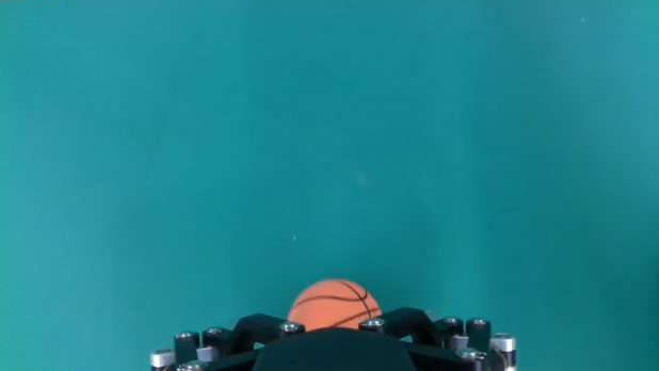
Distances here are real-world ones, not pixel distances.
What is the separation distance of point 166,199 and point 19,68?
0.145m

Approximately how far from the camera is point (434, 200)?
0.334m

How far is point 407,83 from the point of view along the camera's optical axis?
339 millimetres

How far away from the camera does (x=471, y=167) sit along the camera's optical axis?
13.14 inches

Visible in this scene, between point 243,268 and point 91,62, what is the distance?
18.4 cm

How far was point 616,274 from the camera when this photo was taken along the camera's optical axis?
0.326 metres

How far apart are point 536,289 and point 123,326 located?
28.6 cm

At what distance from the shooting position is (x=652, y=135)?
0.330 meters

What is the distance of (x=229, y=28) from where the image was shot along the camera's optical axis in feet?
1.138

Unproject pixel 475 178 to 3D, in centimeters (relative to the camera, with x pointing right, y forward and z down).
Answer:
(10.1, 33.3, -0.5)

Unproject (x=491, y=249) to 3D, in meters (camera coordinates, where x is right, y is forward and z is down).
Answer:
(0.111, 0.330, 0.044)

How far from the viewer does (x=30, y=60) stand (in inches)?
13.87

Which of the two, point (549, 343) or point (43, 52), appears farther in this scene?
point (43, 52)

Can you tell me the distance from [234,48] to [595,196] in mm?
272

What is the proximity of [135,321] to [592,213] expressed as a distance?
323 mm

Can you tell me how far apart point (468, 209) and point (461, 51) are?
0.111 meters

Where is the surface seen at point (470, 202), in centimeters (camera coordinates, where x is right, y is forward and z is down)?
(9.8, 33.3, 1.1)

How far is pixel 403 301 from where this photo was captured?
0.331m

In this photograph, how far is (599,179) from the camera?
33.0cm
